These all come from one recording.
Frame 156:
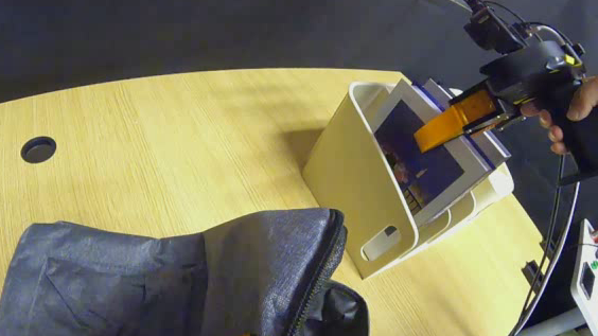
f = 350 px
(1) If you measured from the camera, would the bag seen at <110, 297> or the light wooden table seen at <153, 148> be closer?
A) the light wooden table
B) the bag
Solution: B
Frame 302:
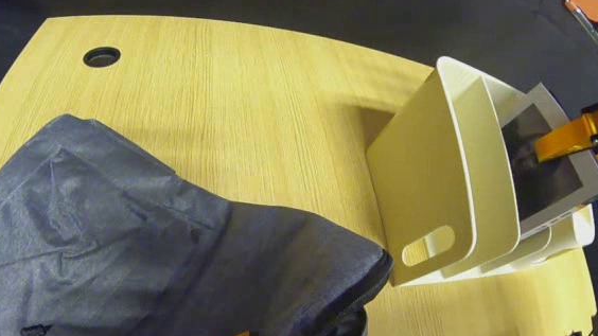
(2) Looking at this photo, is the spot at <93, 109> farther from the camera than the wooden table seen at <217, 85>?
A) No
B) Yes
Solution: A
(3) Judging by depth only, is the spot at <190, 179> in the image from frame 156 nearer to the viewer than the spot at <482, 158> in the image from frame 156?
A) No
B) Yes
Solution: A
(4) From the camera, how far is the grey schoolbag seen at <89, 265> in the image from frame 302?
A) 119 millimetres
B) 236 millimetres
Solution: B
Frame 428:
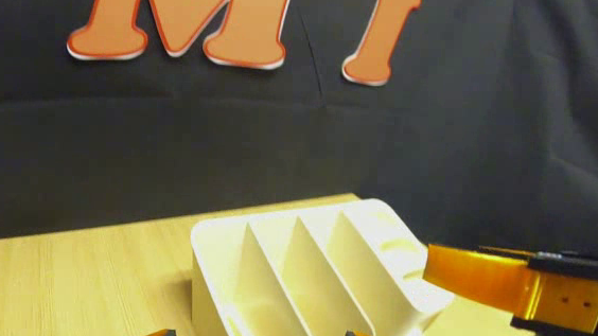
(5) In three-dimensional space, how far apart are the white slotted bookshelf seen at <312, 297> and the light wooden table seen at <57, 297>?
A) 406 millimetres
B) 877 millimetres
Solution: A
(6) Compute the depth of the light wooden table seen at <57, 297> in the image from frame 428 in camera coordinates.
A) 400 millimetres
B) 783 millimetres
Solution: A
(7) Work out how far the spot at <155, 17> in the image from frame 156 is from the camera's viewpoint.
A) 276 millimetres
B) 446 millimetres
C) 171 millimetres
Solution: B
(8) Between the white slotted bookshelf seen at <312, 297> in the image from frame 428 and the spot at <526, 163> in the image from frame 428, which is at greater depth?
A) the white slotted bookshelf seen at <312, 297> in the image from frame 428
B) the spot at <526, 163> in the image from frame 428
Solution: B
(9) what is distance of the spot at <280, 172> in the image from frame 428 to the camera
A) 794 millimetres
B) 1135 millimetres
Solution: A
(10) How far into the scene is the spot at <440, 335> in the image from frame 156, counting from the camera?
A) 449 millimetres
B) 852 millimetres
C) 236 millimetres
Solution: A
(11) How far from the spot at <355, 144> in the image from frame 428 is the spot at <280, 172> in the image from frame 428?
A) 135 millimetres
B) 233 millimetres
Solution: B
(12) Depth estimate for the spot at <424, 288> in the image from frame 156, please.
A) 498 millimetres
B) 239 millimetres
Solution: A
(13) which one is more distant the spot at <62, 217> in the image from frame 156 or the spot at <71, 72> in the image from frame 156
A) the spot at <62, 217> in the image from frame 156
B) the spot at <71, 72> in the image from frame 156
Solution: B
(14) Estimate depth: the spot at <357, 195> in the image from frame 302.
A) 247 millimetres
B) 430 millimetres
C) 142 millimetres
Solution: B
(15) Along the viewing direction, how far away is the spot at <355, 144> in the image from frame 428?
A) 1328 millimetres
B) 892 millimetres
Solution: B
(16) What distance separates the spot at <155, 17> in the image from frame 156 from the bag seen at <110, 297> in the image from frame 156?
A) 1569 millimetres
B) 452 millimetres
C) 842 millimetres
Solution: B
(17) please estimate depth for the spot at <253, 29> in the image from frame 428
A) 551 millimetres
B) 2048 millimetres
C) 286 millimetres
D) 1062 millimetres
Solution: A
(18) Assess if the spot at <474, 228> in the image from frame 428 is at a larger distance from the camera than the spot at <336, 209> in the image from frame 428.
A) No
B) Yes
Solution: B
